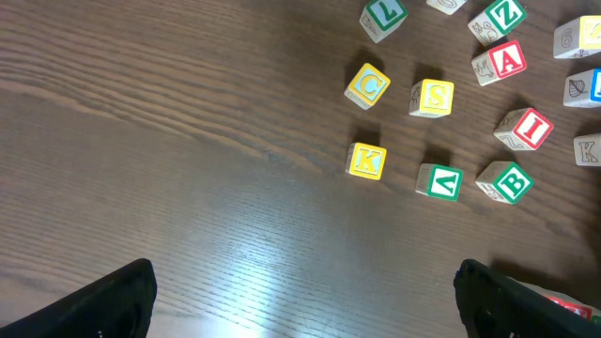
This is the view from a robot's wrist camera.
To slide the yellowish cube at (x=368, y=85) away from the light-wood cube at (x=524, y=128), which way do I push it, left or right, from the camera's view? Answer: left
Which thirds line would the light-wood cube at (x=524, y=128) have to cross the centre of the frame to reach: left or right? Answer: left
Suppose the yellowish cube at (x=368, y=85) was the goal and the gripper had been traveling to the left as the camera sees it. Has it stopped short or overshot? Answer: overshot
